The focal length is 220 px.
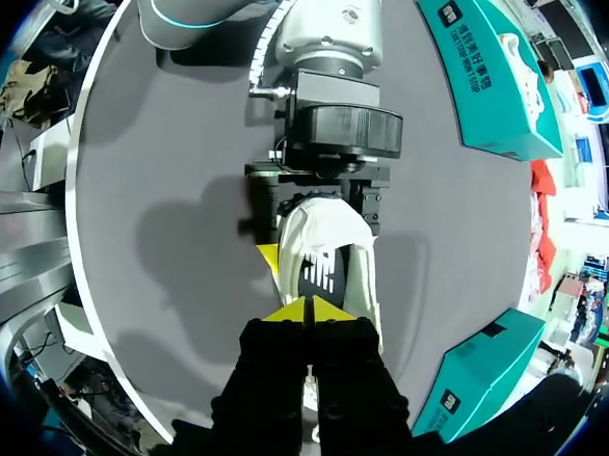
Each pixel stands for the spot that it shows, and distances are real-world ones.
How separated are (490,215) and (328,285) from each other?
14.03 inches

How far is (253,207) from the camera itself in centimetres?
23.9

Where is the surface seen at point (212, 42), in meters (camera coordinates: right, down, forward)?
(-0.128, -0.253, 0.201)

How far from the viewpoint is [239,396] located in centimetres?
5.5

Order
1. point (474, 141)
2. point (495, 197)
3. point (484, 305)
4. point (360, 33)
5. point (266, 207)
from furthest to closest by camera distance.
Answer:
point (484, 305) → point (495, 197) → point (474, 141) → point (266, 207) → point (360, 33)

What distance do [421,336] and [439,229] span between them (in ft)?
0.61

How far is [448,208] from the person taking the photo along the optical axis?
0.29 metres

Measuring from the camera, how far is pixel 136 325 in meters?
0.23

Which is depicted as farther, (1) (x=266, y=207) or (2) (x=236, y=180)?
(2) (x=236, y=180)

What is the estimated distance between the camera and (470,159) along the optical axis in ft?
0.95

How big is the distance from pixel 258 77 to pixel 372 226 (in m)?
0.18

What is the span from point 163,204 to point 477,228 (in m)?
0.49

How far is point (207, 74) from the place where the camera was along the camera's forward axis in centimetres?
20.9

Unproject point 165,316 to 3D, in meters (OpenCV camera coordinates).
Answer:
(-0.183, 0.119, 0.233)

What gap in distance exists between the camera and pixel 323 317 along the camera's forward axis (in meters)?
0.10

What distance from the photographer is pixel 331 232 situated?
15.4 cm

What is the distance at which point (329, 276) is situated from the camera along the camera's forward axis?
216 millimetres

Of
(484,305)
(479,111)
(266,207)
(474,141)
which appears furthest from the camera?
(484,305)

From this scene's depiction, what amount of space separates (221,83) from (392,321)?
1.318 feet

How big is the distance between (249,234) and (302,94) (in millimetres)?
161

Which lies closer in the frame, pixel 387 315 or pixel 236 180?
pixel 236 180

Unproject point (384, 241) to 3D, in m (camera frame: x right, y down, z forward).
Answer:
(0.103, 0.018, 0.273)

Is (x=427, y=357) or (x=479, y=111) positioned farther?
(x=427, y=357)
